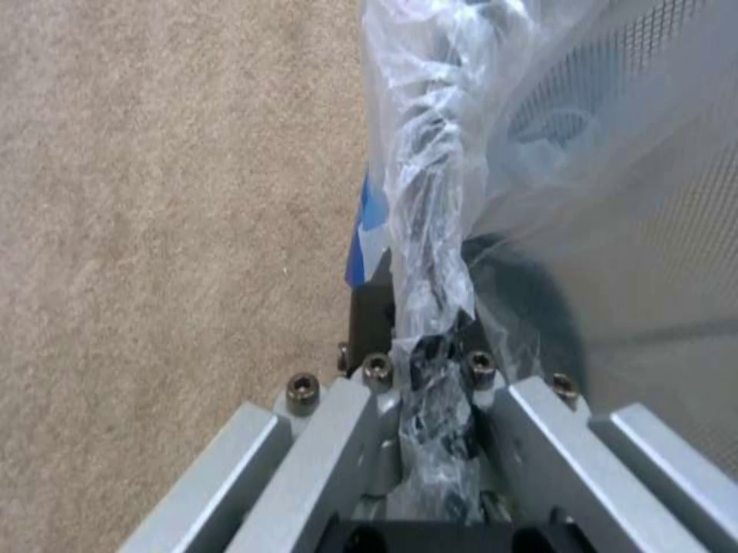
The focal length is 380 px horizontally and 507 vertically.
Q: When you look at this photo, can you tell me which of the two, the point at (310, 452) or the point at (201, 245), is positioned farther away from the camera that took it?
A: the point at (201, 245)
Q: The point at (68, 429) — depth? Round it.
A: 32 cm
Q: Order the point at (427, 445) and the point at (97, 38) by distance to the camera: which is closest?
A: the point at (427, 445)
Q: Camera distance of the point at (237, 80)? Round it.
A: 40 cm
Q: Report the depth value at the point at (142, 318). Round it.
A: 35 cm
